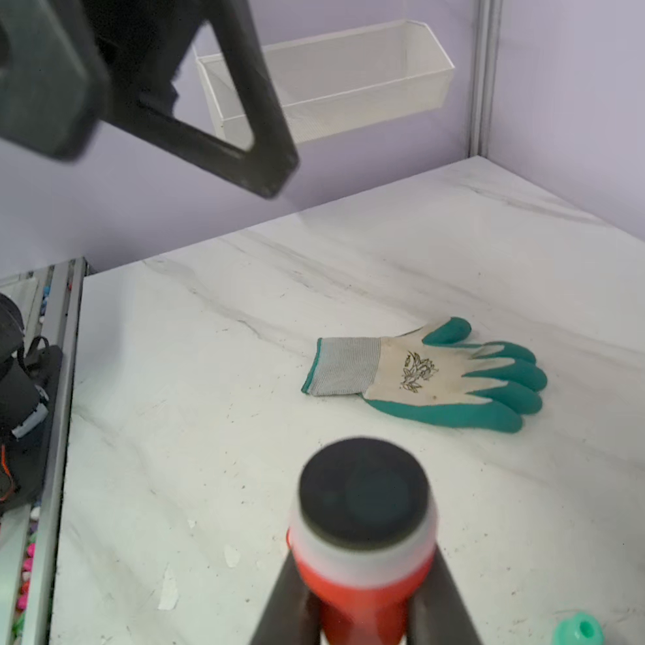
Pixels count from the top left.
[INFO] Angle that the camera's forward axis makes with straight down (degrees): 50°
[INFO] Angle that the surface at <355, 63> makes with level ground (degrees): 81°
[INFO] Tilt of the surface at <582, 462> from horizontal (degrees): 0°
